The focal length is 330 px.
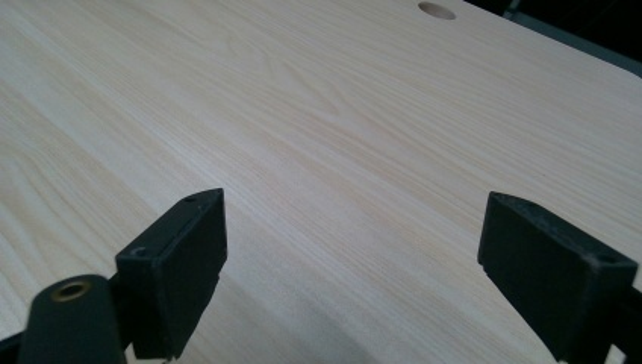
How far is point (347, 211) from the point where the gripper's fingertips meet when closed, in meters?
0.065

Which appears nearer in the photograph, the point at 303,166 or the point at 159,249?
the point at 159,249

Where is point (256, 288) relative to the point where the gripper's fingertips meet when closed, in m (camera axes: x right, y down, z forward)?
(-0.036, 0.037, 0.028)

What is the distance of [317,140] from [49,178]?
0.461ft

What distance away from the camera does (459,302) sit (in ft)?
0.507

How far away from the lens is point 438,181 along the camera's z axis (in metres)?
0.206

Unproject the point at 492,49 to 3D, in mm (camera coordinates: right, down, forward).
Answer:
(192, -148, 362)

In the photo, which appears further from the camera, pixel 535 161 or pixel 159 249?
pixel 535 161

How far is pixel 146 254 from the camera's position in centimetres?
6.7

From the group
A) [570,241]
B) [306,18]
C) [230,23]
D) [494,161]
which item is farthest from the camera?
[306,18]

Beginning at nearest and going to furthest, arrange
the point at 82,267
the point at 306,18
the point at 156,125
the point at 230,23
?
the point at 82,267 → the point at 156,125 → the point at 230,23 → the point at 306,18

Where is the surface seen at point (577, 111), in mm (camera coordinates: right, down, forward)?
(242, -67, 306)

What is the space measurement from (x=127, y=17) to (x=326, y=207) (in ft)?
0.754

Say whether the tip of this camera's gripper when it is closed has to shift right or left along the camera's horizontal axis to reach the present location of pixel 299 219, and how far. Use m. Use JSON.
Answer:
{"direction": "left", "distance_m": 0.020}

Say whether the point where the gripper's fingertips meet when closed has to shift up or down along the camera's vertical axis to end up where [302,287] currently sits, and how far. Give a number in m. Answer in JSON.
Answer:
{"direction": "down", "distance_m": 0.038}

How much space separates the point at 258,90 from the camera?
23.1cm

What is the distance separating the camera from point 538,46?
39.4 centimetres

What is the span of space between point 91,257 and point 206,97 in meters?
0.119

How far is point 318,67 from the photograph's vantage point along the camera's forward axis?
0.872 ft

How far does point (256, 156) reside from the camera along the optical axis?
0.623 ft

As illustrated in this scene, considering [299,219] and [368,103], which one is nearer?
[299,219]

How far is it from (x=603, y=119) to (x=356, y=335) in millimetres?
327

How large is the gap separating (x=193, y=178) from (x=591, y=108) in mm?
365

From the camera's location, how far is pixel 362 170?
0.199m

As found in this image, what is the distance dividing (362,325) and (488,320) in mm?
61

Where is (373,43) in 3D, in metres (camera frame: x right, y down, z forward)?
(0.051, -0.134, 0.314)

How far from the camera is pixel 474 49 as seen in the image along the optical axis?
1.157 feet
